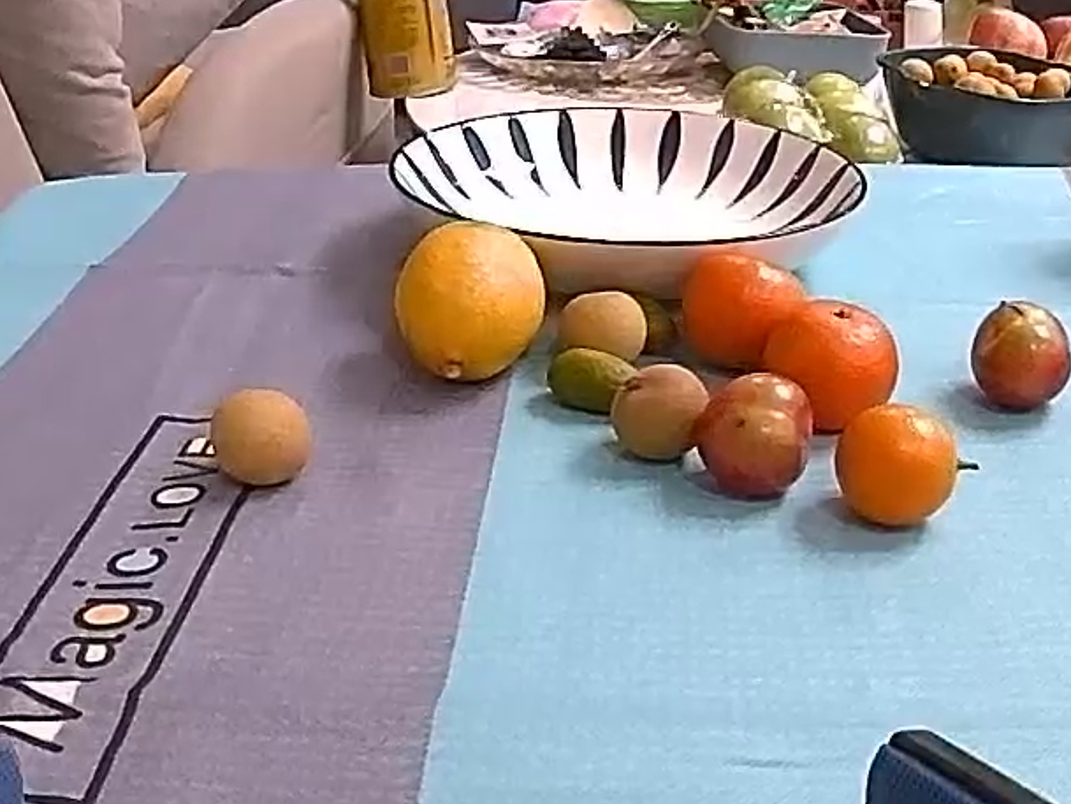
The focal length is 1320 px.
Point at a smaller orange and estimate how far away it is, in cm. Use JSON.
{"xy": [899, 456], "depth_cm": 31.8}
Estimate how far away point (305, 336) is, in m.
0.442
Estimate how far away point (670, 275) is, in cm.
41.9
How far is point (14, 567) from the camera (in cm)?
32.1
